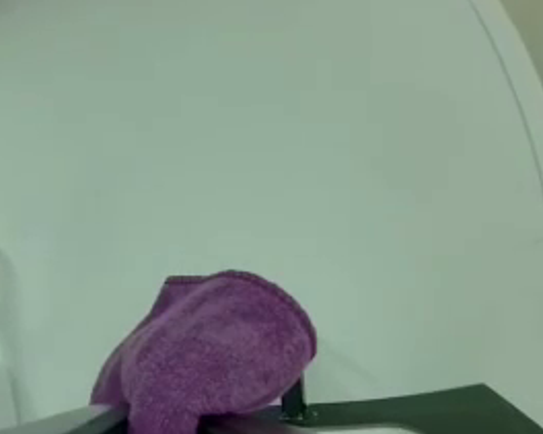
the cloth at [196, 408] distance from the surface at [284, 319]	1.6 inches
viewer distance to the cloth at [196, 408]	3.0 inches
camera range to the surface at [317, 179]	29.7 inches
